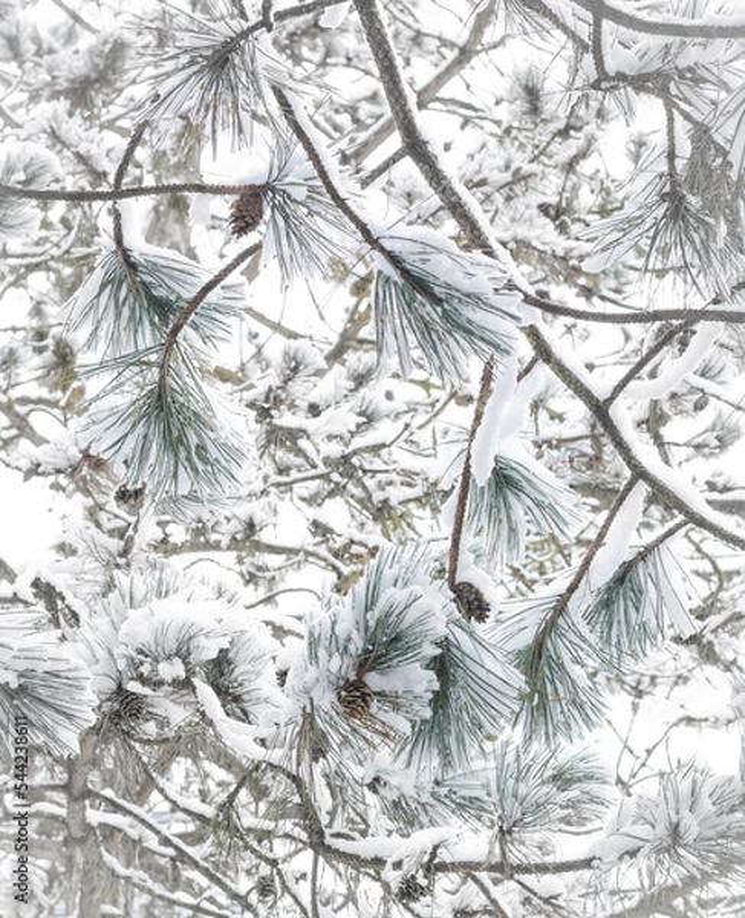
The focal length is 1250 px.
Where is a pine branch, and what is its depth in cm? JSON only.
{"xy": [467, 472], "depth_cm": 119.7}
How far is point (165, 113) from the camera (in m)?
1.14
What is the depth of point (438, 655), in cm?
118.7
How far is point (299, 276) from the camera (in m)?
1.22
